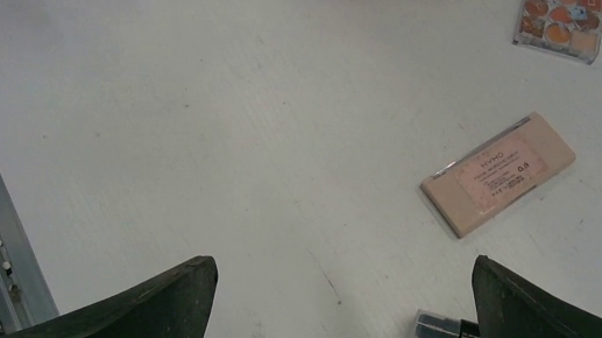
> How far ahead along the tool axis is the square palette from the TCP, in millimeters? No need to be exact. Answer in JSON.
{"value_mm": 281}
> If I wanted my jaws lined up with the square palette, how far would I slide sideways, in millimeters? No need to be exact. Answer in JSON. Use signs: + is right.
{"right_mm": 167}
